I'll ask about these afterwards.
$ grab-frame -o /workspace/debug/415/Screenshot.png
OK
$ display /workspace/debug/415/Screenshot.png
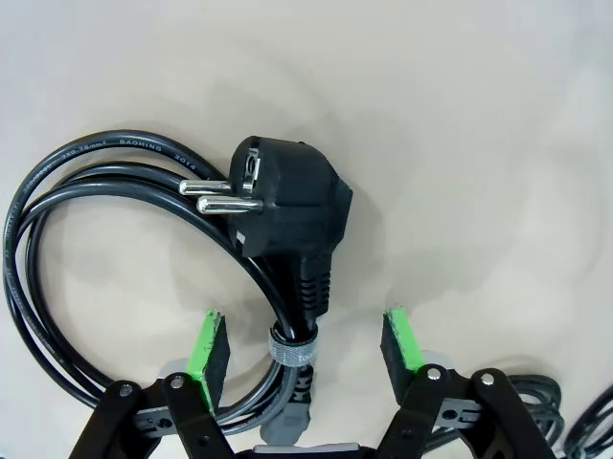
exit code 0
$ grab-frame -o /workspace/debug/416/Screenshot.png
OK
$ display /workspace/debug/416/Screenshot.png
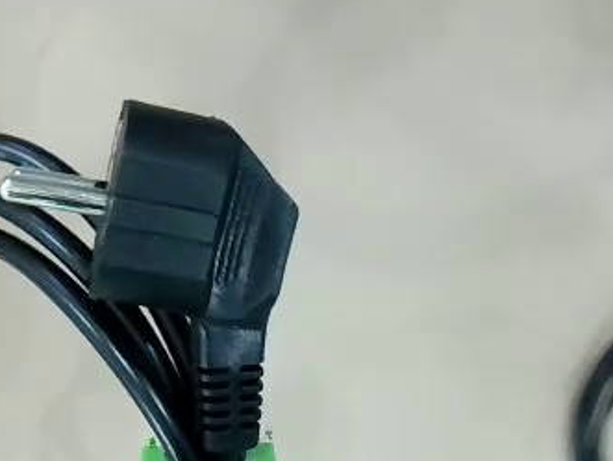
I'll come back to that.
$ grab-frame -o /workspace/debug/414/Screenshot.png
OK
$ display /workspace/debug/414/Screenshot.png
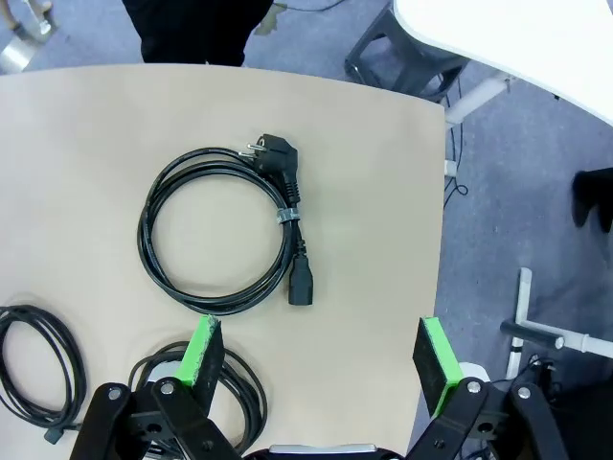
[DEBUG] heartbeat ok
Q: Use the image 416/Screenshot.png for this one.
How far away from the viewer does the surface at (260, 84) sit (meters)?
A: From the lens, the surface at (260, 84) is about 0.308 m away.
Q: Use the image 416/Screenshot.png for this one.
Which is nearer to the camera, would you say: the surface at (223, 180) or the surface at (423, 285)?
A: The surface at (223, 180) and the surface at (423, 285) differ in depth, and the closer of them is the surface at (223, 180).
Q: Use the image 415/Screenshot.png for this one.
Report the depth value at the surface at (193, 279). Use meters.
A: The image puts the surface at (193, 279) at a depth of 0.141 m.
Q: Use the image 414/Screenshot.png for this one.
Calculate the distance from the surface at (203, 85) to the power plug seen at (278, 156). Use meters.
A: The Euclidean distance from the surface at (203, 85) to the power plug seen at (278, 156) measures 0.124 m.
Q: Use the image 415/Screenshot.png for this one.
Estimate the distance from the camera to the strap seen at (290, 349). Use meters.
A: From the look of it, the strap seen at (290, 349) is 0.128 m from the camera.
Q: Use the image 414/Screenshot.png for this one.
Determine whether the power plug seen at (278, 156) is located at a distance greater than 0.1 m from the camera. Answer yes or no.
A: yes
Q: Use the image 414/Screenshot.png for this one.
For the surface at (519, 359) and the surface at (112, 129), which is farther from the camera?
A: Between the surface at (519, 359) and the surface at (112, 129), the more distant from the lens is the surface at (519, 359).
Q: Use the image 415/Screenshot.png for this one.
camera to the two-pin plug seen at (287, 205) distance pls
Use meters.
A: The two-pin plug seen at (287, 205) lies at roughly 0.096 m from the camera.
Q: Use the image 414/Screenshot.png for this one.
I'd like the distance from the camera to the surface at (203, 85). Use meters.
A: Looking through the camera, the surface at (203, 85) is about 0.330 m away.
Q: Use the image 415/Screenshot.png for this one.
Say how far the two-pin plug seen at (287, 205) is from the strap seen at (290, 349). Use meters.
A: The estimated distance from the strap seen at (290, 349) to the two-pin plug seen at (287, 205) is 0.061 m.
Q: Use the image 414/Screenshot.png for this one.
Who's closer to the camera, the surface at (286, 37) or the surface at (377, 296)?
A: In the depth comparison of the surface at (286, 37) and the surface at (377, 296), the closer one is the surface at (377, 296).
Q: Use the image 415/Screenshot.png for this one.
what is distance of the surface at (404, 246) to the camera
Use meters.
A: In camera coordinates, the surface at (404, 246) has a depth of 0.139 m.
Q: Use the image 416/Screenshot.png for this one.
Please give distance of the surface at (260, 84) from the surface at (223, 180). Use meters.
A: Taking depth into account, the surface at (260, 84) and the surface at (223, 180) are 0.206 m apart.
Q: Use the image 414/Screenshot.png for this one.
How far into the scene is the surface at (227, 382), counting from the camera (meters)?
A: Seen from the camera, the surface at (227, 382) lies at a depth of 0.299 m.
